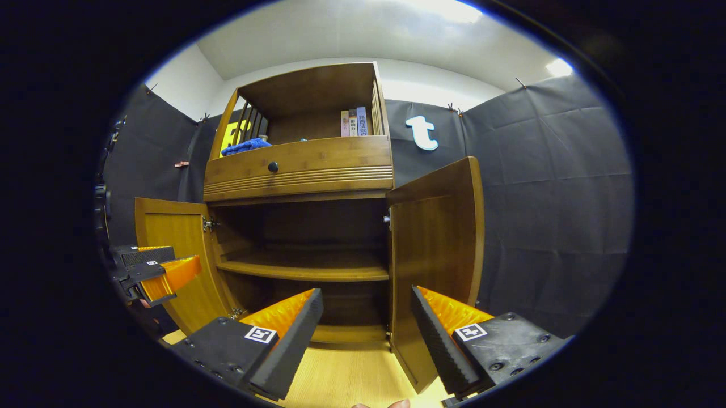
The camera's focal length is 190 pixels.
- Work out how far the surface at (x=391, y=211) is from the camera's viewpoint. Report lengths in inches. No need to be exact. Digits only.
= 15
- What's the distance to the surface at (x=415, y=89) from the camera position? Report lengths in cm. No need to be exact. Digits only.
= 111
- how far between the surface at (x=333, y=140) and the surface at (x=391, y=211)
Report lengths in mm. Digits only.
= 241
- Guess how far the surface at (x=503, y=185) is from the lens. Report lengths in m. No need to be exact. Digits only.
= 0.79
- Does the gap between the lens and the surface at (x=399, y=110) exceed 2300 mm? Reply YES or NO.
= NO
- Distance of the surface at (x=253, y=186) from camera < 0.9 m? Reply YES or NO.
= YES
